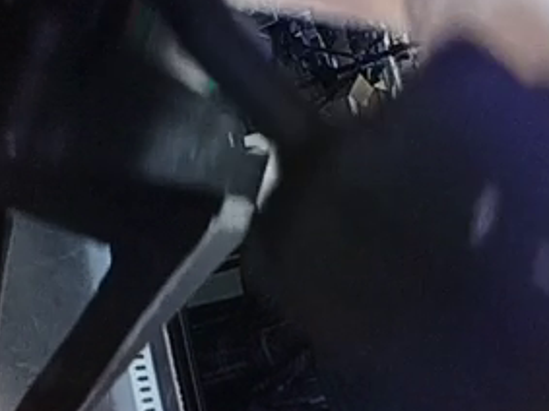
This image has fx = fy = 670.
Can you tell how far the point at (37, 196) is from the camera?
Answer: around 12.3 centimeters
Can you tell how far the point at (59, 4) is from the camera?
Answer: around 6.1 centimeters
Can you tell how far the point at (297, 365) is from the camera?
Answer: around 94.3 centimeters
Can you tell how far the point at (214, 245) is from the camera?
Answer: around 11.9 centimeters
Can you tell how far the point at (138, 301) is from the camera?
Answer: around 11.6 centimeters
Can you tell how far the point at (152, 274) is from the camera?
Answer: around 11.5 centimeters
